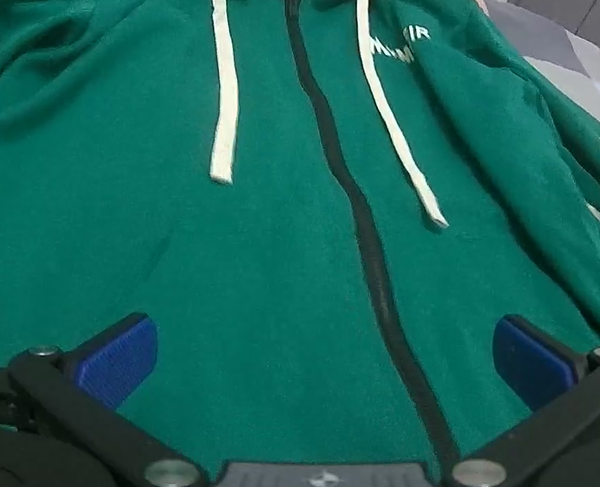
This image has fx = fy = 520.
> Farther one, the spot at 371,166 or the spot at 217,283?
The spot at 371,166.
> What's the distance from my viewpoint to the spot at 423,425?
10.4 in.
> Depth estimate for the spot at 83,207, please.
11.5 in.
> How far from the camera would you say the spot at 191,410 is?
9.5 in.
> Tell me the distance from the viewpoint to the spot at 23,149.
11.9 in.
> Work out how far the spot at 425,327 is from the camera's viewpoint.
12.1 in.
> Between the spot at 423,425 and the spot at 425,327, how far is it?
2.6 in.
